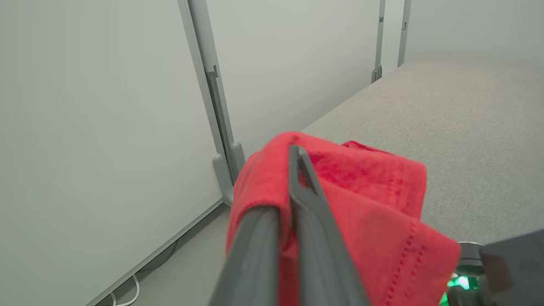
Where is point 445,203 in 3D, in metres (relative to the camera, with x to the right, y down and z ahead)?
(0.281, 0.083, 0.414)

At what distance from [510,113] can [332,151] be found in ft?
2.451

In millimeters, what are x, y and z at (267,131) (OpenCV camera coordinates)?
(-14, -82, 1001)

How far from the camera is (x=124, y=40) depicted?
563 mm

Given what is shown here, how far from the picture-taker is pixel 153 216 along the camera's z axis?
0.751 meters

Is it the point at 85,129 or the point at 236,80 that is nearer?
the point at 85,129

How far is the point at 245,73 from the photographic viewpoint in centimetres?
83.2

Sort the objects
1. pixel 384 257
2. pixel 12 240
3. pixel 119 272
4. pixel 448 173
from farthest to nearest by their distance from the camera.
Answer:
pixel 119 272
pixel 12 240
pixel 448 173
pixel 384 257

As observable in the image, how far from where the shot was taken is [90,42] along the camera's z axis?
0.521m

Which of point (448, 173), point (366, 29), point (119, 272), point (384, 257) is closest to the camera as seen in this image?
point (384, 257)

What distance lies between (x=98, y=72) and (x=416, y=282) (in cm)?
64.1

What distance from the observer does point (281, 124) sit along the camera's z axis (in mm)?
1055

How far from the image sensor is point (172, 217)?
803 mm

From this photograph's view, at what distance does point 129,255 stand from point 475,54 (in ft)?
4.880

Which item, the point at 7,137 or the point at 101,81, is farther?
the point at 101,81

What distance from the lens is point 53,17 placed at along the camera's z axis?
466mm

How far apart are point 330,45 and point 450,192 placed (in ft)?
2.825

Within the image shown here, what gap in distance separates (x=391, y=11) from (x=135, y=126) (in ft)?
4.257

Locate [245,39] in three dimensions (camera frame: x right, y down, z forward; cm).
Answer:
(-7.9, -34.1, 78.6)

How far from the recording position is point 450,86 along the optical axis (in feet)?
2.437

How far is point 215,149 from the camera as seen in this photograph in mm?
846

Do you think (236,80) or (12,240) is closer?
(12,240)

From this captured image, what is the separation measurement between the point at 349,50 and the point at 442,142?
0.848 m
